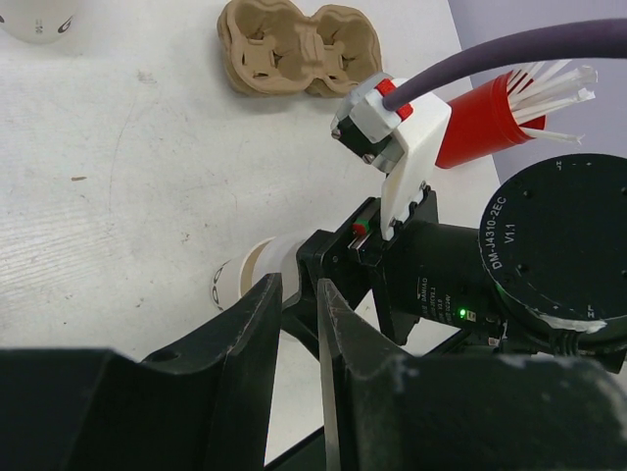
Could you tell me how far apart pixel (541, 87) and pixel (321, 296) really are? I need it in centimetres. 58.7 centimetres.
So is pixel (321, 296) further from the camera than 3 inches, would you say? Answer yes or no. Yes.
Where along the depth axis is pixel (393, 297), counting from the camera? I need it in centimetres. 21.5 centimetres.
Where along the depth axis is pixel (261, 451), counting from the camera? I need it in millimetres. 104 millimetres.
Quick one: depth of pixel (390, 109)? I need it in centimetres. 15.5 centimetres.
